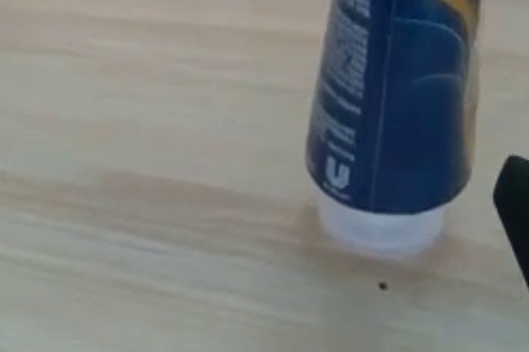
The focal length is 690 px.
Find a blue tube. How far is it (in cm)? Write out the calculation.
Position in the image: (393, 104)
Endpoints: (328, 36), (473, 44)
Size in the image = sqrt((473 - 328)^2 + (44 - 36)^2) = 145 px
True size ≈ 4.2 cm
Depth = focal length * true size / size in the image = 690 * 4.2 / 145 = 20.0 cm
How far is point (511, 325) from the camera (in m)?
0.236
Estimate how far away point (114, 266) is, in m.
0.276
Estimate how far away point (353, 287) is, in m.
0.255
